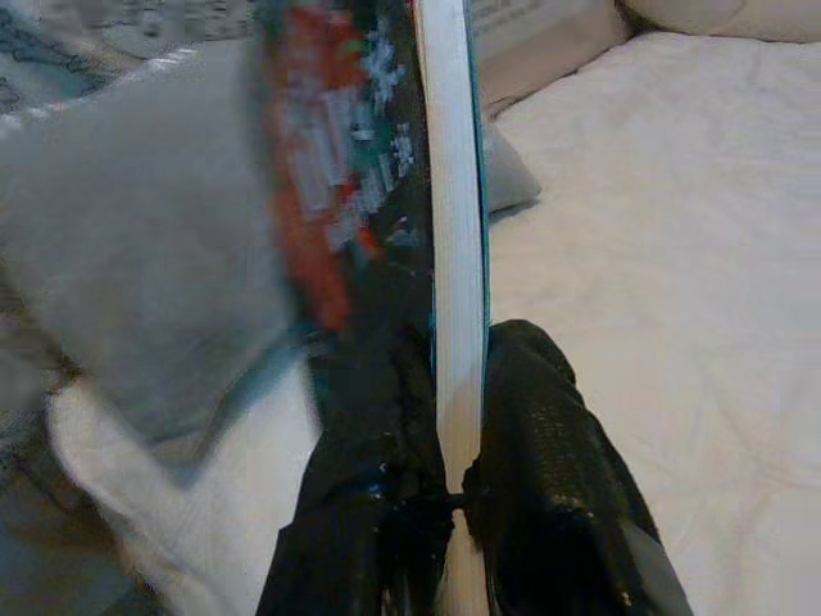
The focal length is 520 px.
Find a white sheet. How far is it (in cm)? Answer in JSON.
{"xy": [665, 257], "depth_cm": 42.8}
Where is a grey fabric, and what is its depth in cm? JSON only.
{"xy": [137, 256], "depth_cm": 28.9}
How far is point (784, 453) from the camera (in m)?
0.28
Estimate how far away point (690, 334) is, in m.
0.36
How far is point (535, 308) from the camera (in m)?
0.39
